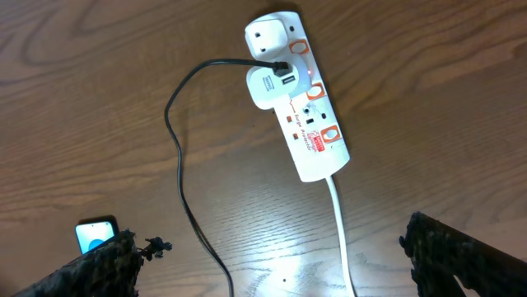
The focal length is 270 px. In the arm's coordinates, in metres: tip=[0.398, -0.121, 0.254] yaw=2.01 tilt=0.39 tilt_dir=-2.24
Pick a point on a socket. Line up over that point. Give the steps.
Socket: pixel (306, 115)
Where the gripper would land: (297, 160)
Gap right in the picture ≈ 0.010 m
Gap up in the picture ≈ 0.055 m
Picture right, in the arm's axes = (cos(yaw), sin(yaw)) = (cos(2.01), sin(2.01)) = (-0.425, 0.905)
Picture up, in the arm's axes = (-sin(yaw), cos(yaw)) = (-0.905, -0.425)
Move = gap right * picture right + gap up * picture up = 0.010 * (-0.425, 0.905) + 0.055 * (-0.905, -0.425) = (-0.054, -0.014) m
Target = tip + move = (0.398, -0.121) + (-0.054, -0.014) = (0.344, -0.135) m
Length of the move = sqrt((-0.054)^2 + (-0.014)^2) = 0.056 m
Lined up to begin with (within 0.02 m)? 0.056 >= 0.02, so no
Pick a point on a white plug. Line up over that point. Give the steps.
White plug: pixel (268, 85)
Where the gripper would land: (297, 160)
Gap right in the picture ≈ -0.032 m
Gap up in the picture ≈ 0.087 m
Picture right, in the arm's axes = (cos(yaw), sin(yaw)) = (cos(2.01), sin(2.01)) = (-0.425, 0.905)
Picture up, in the arm's axes = (-sin(yaw), cos(yaw)) = (-0.905, -0.425)
Move = gap right * picture right + gap up * picture up = -0.032 * (-0.425, 0.905) + 0.087 * (-0.905, -0.425) = (-0.065, -0.066) m
Target = tip + move = (0.398, -0.121) + (-0.065, -0.066) = (0.333, -0.187) m
Length of the move = sqrt((-0.065)^2 + (-0.066)^2) = 0.093 m
Lined up to begin with (within 0.02 m)? 0.093 >= 0.02, so no
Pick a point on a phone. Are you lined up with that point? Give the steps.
Phone: pixel (97, 233)
Where the gripper would land: (297, 160)
Gap right in the picture ≈ -0.316 m
Gap up in the picture ≈ -0.131 m
Picture right, in the arm's axes = (cos(yaw), sin(yaw)) = (cos(2.01), sin(2.01)) = (-0.425, 0.905)
Picture up, in the arm's axes = (-sin(yaw), cos(yaw)) = (-0.905, -0.425)
Move = gap right * picture right + gap up * picture up = -0.316 * (-0.425, 0.905) + (-0.131) * (-0.905, -0.425) = (0.253, -0.230) m
Target = tip + move = (0.398, -0.121) + (0.253, -0.230) = (0.651, -0.351) m
Length of the move = sqrt(0.253^2 + (-0.230)^2) = 0.342 m
Lined up (within 0.02 m)? 0.342 >= 0.02, so no
